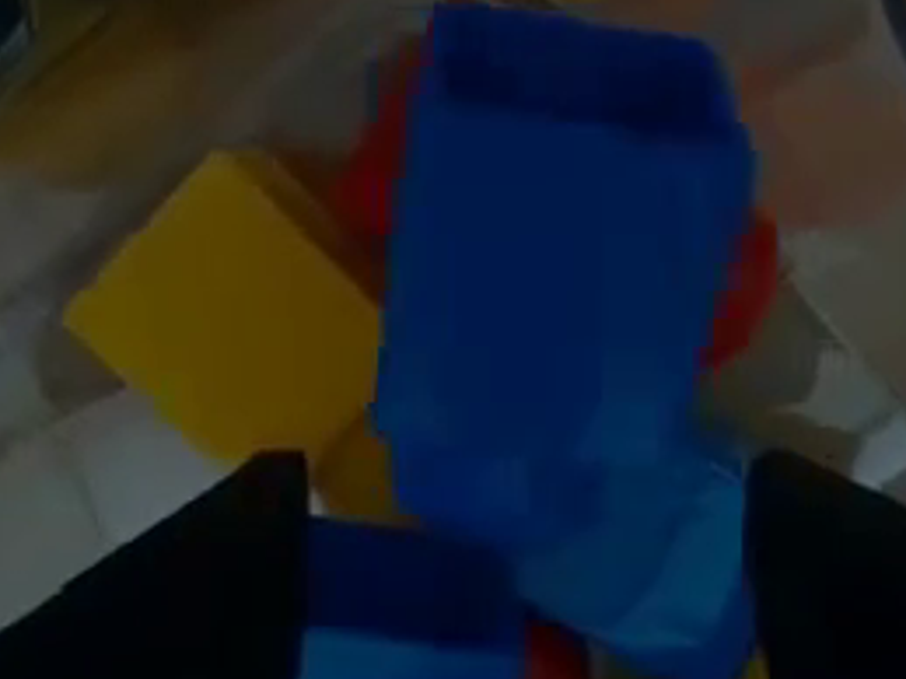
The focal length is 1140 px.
- The yellow block located at x=229, y=320 — how wide is it in reality?
Options: 19 mm | 38 mm
- 38 mm
- Distance between the blue block located at x=578, y=159 and the yellow block located at x=229, y=320 please
Options: 13 mm | 6 mm | 57 mm | 27 mm
- 57 mm
- What distance is the blue block located at x=578, y=159 from the camera at?
Options: 112 mm | 69 mm | 183 mm
- 112 mm
- Say the depth of the yellow block located at x=229, y=320.
Options: 148 mm | 74 mm
- 148 mm
